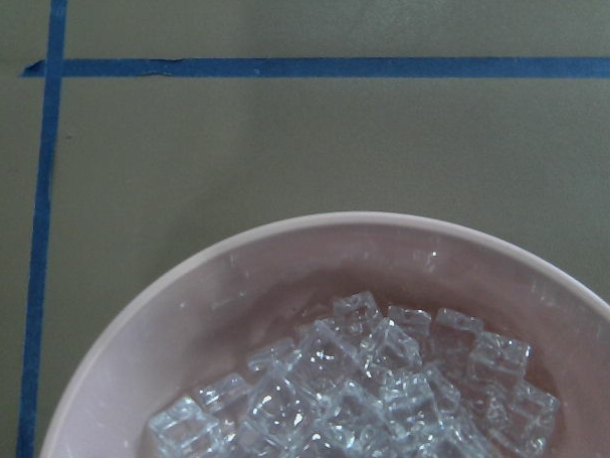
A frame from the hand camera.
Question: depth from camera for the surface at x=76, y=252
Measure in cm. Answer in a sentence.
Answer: Seen from the camera, the surface at x=76, y=252 lies at a depth of 25.0 cm.

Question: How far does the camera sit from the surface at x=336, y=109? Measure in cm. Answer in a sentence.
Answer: The depth of the surface at x=336, y=109 is 23.7 cm.

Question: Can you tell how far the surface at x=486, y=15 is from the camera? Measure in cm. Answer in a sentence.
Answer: Relative to the camera, the surface at x=486, y=15 sits at a depth of 23.1 cm.

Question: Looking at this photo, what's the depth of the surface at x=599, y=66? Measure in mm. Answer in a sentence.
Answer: Along the camera's viewing axis, the surface at x=599, y=66 is 225 mm out.

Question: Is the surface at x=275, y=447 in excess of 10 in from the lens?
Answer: no

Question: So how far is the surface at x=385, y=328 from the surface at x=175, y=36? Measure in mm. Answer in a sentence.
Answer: The real-world distance between the surface at x=385, y=328 and the surface at x=175, y=36 is approximately 185 mm.

